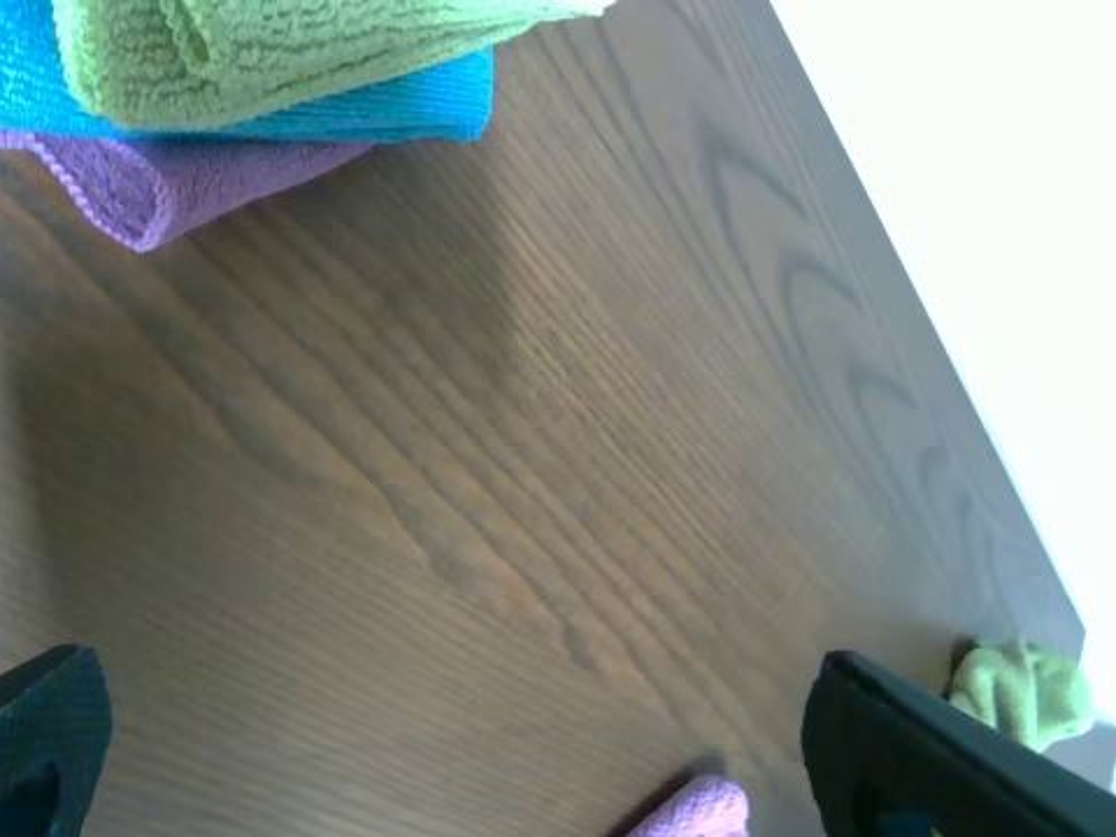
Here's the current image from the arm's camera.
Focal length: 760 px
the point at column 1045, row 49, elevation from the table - 10 centimeters
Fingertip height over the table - 14 centimeters
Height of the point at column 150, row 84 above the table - 7 centimeters
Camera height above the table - 22 centimeters
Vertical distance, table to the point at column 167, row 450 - 0 centimeters
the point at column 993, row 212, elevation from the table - 5 centimeters
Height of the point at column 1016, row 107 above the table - 8 centimeters
